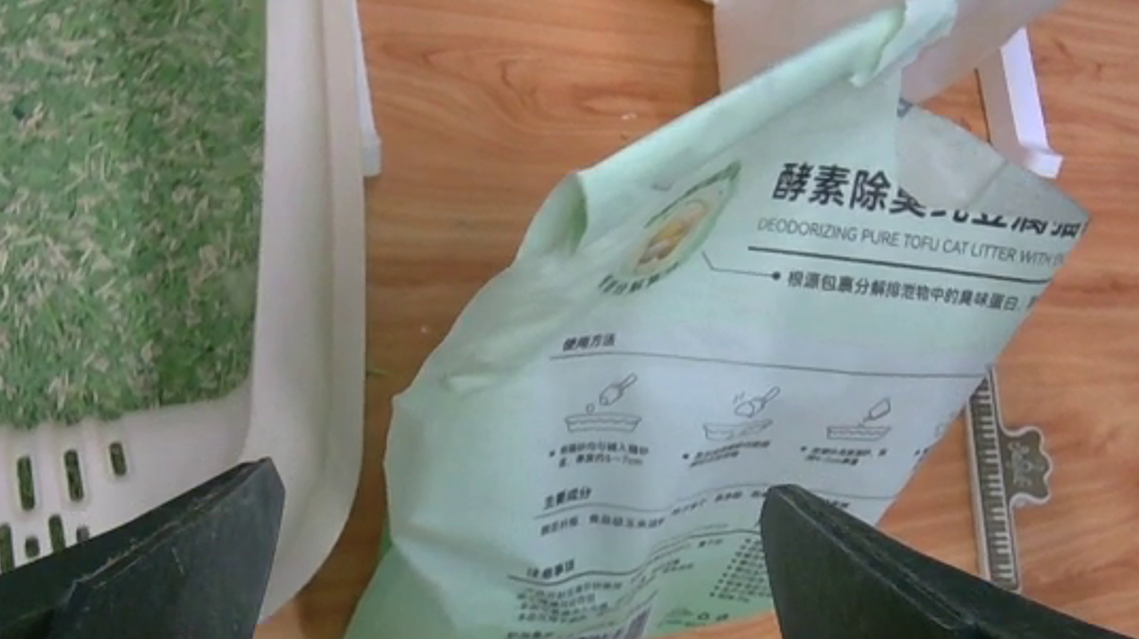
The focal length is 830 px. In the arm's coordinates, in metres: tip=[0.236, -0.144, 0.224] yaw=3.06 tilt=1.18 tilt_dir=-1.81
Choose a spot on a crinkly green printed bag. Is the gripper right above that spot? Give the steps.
Crinkly green printed bag: at (768, 300)
Spot straight below the gripper: (331, 568)
Offset right in the image: about 0.097 m
Offset up in the image: about 0.074 m
Image right, in the arm's axes = (cos(yaw), sin(yaw)) = (cos(3.06), sin(3.06)) = (-0.997, 0.082)
Image up, in the arm's axes = (-sin(yaw), cos(yaw)) = (-0.082, -0.997)
Move = offset right * image right + offset up * image up = 0.097 * (-0.997, 0.082) + 0.074 * (-0.082, -0.997) = (-0.103, -0.066) m
Goal = tip + move = (0.236, -0.144) + (-0.103, -0.066) = (0.133, -0.210) m
Length of the move = sqrt((-0.103)^2 + (-0.066)^2) = 0.122 m
Lined up (within 0.02 m)? 0.122 >= 0.02, so no
